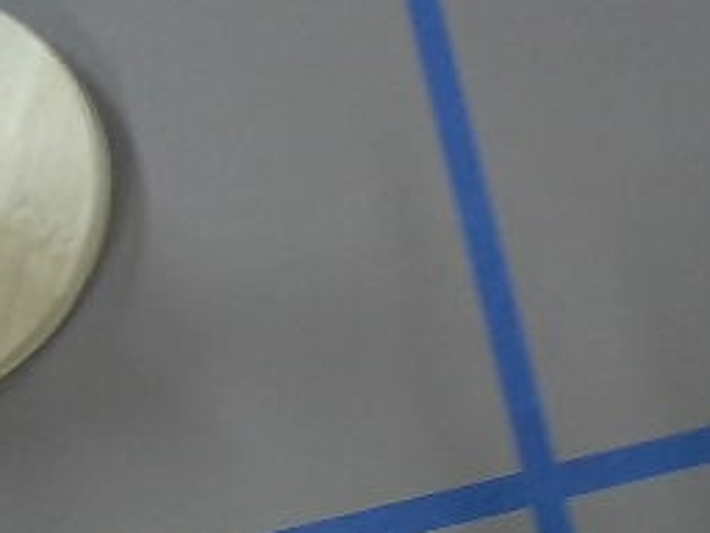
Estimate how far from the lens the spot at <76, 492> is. 380 millimetres
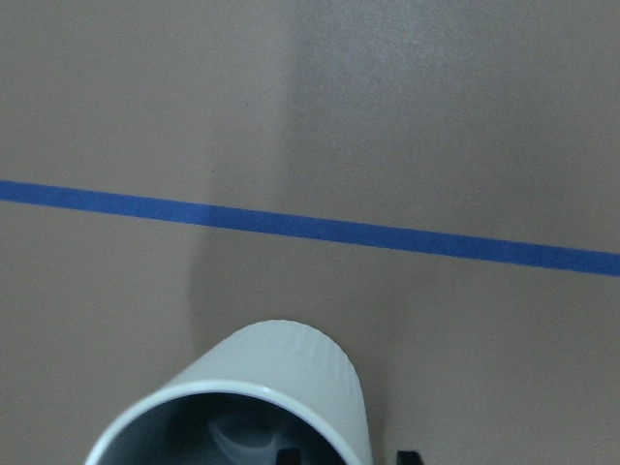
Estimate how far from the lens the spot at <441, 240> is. 206 millimetres
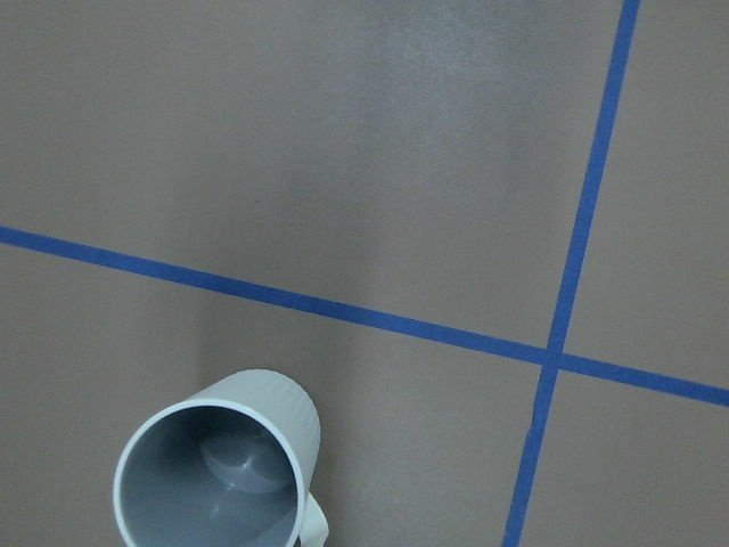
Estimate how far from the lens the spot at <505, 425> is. 321 millimetres
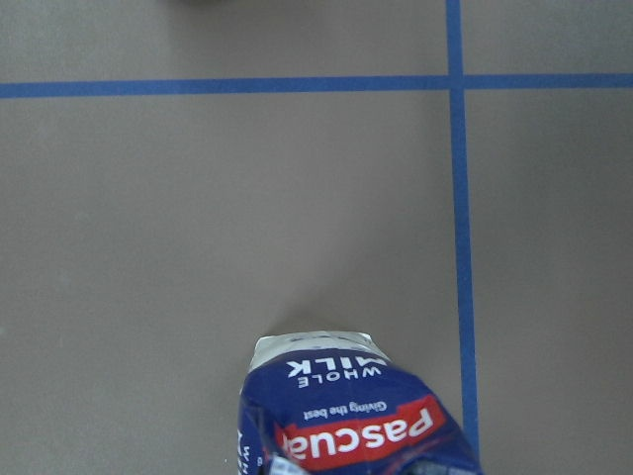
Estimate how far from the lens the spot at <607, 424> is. 311 millimetres
